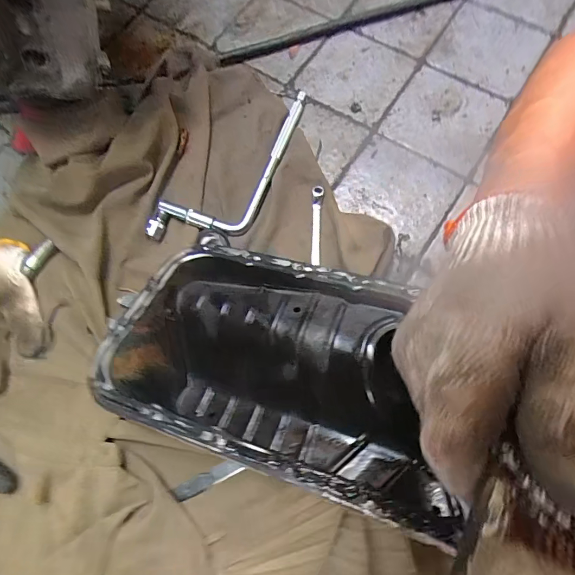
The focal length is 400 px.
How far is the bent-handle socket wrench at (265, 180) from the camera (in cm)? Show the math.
Opposite edges: (145, 230), (305, 104)
Real span parallel to the image plane ≈ 28.8 cm
Span in the image = √((305 − 145)² + (230 − 104)²) = 204 px
Depth = focal length × real span ÷ span in the image = 400 × 28.8 ÷ 204 = 56.5 cm
